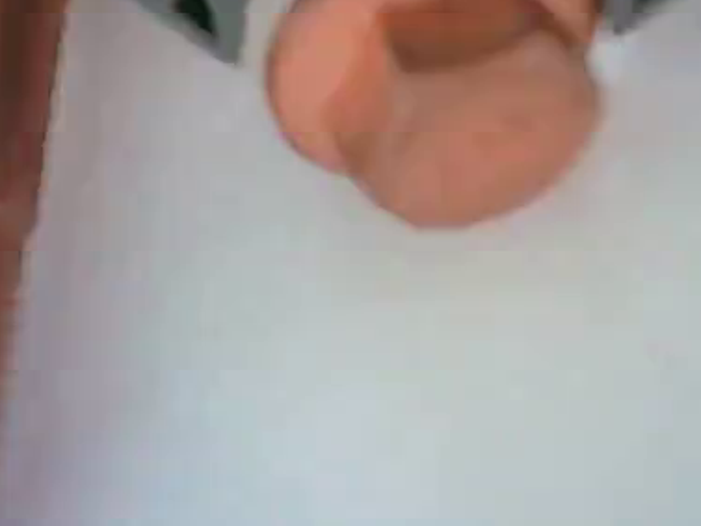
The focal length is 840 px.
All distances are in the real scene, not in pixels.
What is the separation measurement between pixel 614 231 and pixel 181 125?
8.3 cm

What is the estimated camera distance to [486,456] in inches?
6.58

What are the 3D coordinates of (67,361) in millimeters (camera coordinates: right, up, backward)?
(-45, -16, -133)

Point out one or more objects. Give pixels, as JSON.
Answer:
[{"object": "copper bolt", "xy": [428, 62]}]

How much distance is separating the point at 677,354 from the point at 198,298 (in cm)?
9.8

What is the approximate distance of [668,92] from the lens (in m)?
0.152

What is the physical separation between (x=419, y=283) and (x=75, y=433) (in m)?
0.063

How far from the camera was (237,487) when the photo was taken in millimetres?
151

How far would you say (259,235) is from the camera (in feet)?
0.448

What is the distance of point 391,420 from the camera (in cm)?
15.7

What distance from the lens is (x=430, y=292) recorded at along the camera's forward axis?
0.151m

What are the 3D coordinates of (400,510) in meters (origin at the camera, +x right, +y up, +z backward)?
(0.009, -0.047, -0.165)

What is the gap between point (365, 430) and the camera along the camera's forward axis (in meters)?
0.156

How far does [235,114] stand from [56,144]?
27 millimetres

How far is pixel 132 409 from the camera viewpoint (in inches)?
5.50
